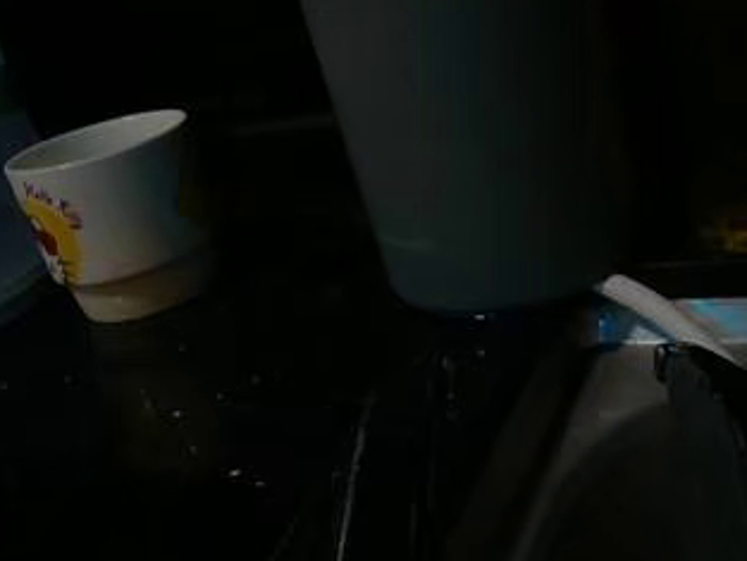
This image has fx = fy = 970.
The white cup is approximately 7.1cm in width.
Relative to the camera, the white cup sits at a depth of 43.6cm.
